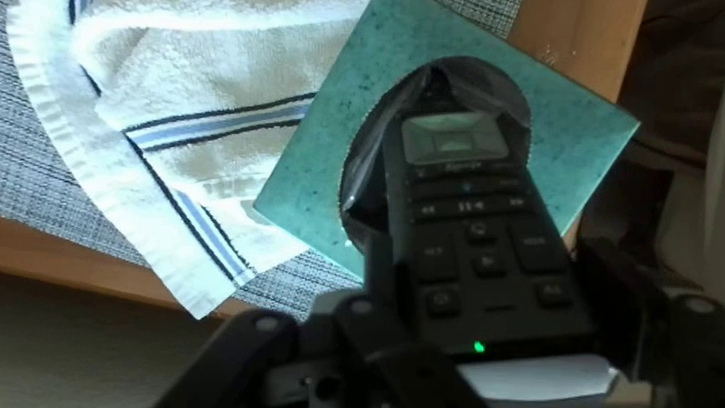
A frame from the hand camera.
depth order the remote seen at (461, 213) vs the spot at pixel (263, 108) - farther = The spot at pixel (263, 108).
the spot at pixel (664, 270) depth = 83.2 centimetres.
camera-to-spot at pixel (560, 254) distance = 15.0 centimetres.
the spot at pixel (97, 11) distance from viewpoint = 33.0 centimetres.
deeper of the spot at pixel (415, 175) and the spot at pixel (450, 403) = The spot at pixel (415, 175).
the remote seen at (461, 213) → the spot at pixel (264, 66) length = 20.7 centimetres.
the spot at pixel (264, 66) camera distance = 33.9 centimetres.
